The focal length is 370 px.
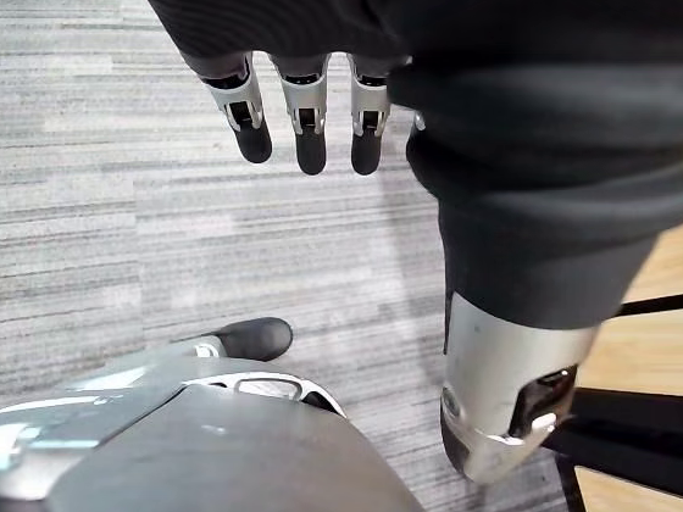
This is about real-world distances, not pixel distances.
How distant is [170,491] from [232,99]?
0.438 ft

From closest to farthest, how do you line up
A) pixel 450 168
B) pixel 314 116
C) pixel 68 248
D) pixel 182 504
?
pixel 450 168 → pixel 182 504 → pixel 314 116 → pixel 68 248

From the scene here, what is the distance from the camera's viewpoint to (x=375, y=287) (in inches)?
25.68

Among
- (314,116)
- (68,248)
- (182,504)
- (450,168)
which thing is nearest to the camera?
(450,168)

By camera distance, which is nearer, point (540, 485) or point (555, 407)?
point (555, 407)

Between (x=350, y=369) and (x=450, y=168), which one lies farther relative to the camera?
(x=350, y=369)

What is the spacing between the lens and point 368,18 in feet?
0.217

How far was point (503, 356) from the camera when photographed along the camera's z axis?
0.076 metres

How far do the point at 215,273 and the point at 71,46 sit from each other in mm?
473

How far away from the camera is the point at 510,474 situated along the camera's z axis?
1.997ft

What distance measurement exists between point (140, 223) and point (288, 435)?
546 millimetres

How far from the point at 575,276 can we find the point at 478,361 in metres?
0.029

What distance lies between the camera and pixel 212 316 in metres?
0.580

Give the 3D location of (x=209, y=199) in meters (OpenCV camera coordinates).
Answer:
(-0.223, -0.096, 0.628)

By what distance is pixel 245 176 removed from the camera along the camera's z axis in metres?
0.653

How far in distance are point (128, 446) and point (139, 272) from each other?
502 mm

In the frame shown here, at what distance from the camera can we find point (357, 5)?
0.063 meters

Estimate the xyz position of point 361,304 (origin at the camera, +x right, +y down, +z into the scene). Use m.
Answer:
(0.035, 0.084, 0.639)

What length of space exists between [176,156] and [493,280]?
0.668m

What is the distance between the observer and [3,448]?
0.130m

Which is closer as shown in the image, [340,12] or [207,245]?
[340,12]

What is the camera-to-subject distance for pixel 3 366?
20.00 inches

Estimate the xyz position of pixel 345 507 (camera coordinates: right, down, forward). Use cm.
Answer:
(0.1, 7.9, 11.6)
